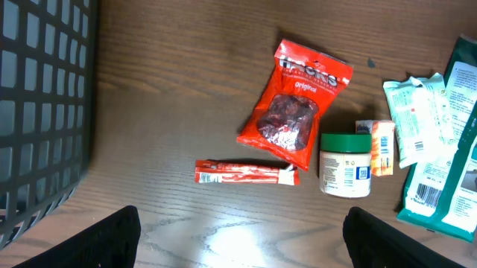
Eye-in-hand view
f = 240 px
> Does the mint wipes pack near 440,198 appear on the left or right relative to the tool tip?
right
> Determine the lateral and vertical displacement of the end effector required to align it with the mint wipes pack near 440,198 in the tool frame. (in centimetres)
31.2cm to the right; 18.3cm down
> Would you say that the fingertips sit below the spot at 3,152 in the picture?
yes
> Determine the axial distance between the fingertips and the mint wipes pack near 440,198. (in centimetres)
22.2cm
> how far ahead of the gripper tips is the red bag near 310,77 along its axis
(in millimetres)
260mm
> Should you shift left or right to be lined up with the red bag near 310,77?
right
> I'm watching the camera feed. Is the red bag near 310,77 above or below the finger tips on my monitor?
above
